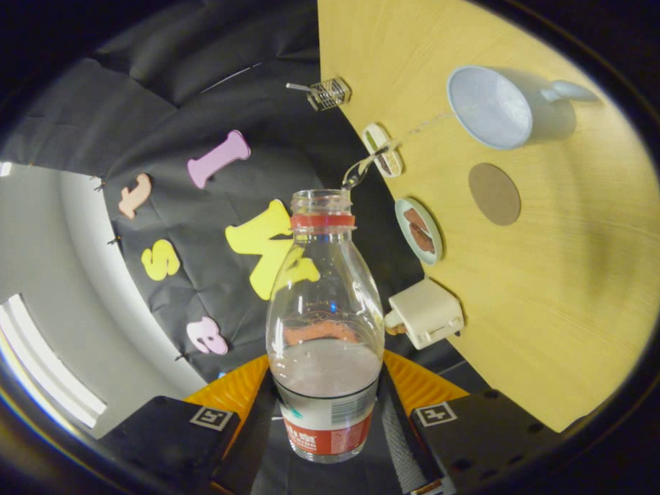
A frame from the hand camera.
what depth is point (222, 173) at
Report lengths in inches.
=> 30.7 in
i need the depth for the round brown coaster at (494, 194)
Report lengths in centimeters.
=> 24.7 cm
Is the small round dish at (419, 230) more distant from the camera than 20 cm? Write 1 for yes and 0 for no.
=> 1
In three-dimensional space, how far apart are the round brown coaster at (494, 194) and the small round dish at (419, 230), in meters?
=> 0.328 m
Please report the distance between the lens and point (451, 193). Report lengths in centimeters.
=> 35.8 cm
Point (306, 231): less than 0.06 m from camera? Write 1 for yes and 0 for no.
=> 0
